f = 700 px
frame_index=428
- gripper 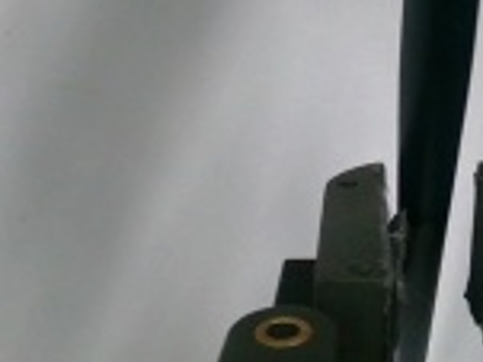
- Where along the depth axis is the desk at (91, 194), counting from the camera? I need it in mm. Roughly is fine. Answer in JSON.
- {"result_mm": 185}
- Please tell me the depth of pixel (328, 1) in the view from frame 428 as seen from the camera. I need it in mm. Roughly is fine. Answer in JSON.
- {"result_mm": 201}
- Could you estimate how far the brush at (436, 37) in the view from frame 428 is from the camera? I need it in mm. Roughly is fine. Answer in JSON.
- {"result_mm": 75}
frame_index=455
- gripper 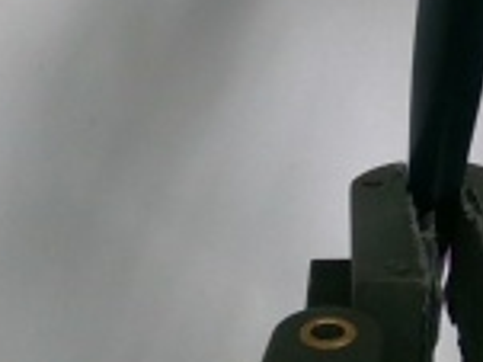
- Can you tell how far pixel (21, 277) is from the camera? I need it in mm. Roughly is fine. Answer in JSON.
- {"result_mm": 185}
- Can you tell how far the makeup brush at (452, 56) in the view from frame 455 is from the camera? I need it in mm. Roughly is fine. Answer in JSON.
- {"result_mm": 80}
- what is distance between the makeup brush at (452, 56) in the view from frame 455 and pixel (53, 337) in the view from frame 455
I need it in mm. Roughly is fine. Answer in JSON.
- {"result_mm": 133}
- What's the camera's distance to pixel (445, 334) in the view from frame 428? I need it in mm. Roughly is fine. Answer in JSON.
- {"result_mm": 171}
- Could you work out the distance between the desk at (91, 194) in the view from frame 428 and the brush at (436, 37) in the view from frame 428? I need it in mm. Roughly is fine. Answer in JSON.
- {"result_mm": 126}
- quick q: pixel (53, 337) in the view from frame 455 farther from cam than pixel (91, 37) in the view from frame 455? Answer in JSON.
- {"result": false}
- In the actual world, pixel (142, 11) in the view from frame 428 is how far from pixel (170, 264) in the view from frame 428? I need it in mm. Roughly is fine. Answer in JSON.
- {"result_mm": 72}
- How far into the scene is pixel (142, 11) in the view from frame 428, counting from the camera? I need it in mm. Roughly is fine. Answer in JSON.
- {"result_mm": 201}
